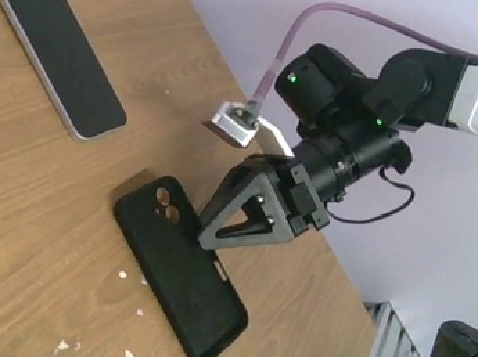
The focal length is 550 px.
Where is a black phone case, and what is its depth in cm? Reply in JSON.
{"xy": [200, 300], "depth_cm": 46.3}
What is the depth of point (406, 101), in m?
0.443
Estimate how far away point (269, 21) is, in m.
0.717
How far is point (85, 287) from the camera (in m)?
0.387
